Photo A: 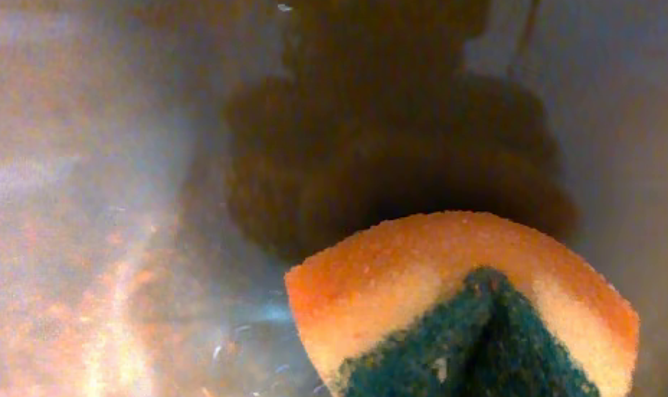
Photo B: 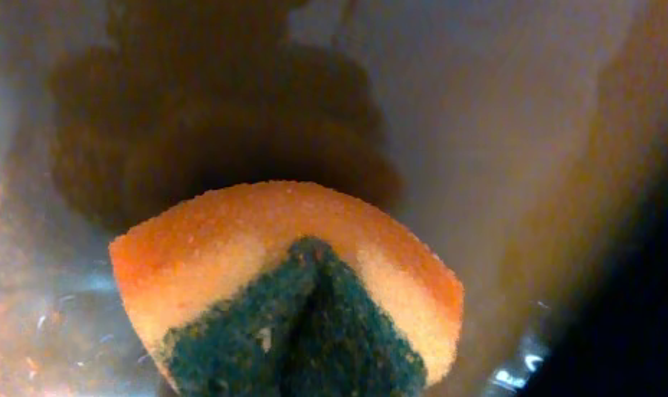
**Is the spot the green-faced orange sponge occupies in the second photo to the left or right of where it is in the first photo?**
left

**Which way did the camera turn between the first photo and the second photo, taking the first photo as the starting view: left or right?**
right

